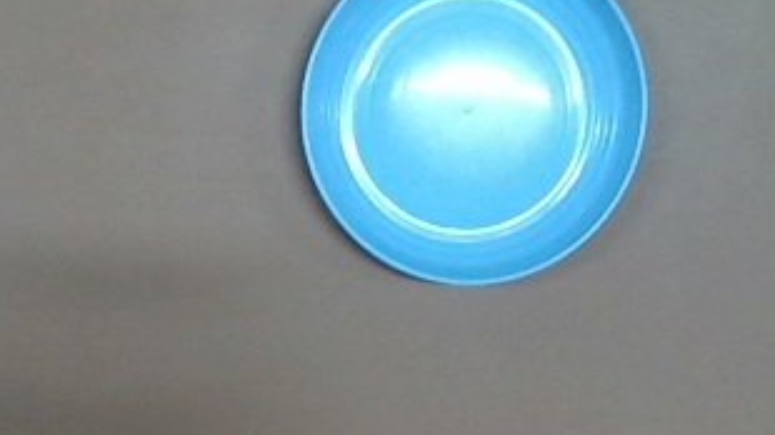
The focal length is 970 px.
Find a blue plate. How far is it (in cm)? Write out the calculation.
Pixel: (476, 103)
Endpoints: (303, 108), (646, 108)
Apparent span = 646 - 303 = 343 px
True span ≈ 19.6 cm
Distance = focal length · true span / apparent span = 970 · 19.6 / 343 = 55.4 cm
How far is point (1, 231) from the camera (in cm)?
58.8
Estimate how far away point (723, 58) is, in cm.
56.7
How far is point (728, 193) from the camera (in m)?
0.582
